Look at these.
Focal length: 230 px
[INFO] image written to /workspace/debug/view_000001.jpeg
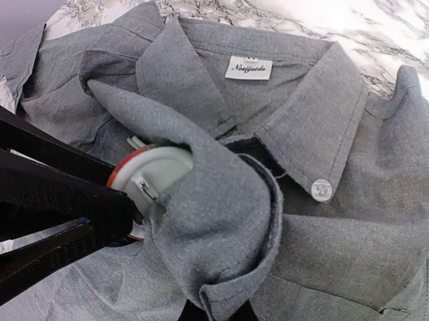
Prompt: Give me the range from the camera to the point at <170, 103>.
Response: ~14.4 centimetres

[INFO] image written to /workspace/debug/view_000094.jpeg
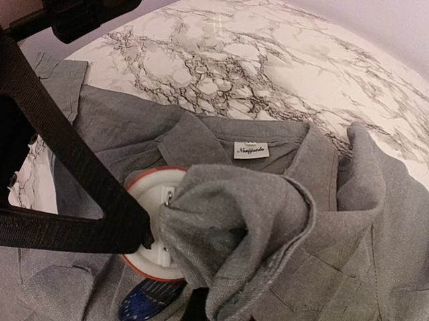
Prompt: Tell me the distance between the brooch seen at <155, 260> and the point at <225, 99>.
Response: ~21.5 centimetres

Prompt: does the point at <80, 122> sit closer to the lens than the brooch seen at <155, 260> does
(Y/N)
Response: N

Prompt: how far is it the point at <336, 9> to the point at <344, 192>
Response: ~42.0 centimetres

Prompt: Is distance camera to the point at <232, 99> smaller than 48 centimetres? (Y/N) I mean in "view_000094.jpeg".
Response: Y

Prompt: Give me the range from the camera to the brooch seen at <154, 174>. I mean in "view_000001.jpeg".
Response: ~7.5 centimetres

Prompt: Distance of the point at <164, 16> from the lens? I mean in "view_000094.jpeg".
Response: ~40.7 centimetres

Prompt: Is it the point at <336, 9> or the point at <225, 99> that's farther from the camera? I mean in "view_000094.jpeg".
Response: The point at <336, 9>

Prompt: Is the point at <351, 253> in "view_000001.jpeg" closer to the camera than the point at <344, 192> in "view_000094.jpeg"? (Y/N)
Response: Y

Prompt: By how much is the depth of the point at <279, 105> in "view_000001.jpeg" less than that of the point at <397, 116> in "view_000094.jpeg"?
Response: 9.2 centimetres

